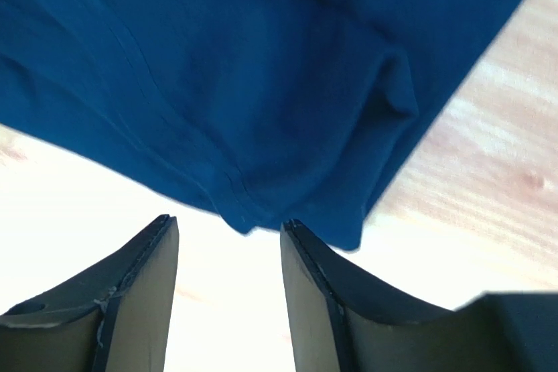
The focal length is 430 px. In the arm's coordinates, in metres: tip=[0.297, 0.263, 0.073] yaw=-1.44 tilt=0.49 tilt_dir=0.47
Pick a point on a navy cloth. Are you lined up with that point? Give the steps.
Navy cloth: pixel (241, 65)
Going straight down, the gripper lands at: (243, 179)
Error right in the image ~ -0.001 m
Error up in the image ~ 0.048 m
Image right, in the arm's axes = (cos(yaw), sin(yaw)) = (cos(-1.44), sin(-1.44)) = (0.130, -0.991)
Image up, in the arm's axes = (-sin(yaw), cos(yaw)) = (0.991, 0.130)
Move = error right * image right + error up * image up = -0.001 * (0.130, -0.991) + 0.048 * (0.991, 0.130) = (0.047, 0.007) m
Target = tip + move = (0.297, 0.263) + (0.047, 0.007) = (0.344, 0.270) m
Length of the move = sqrt(0.047**2 + 0.007**2) = 0.048 m
Lined up (within 0.02 m)? 0.048 >= 0.02, so no
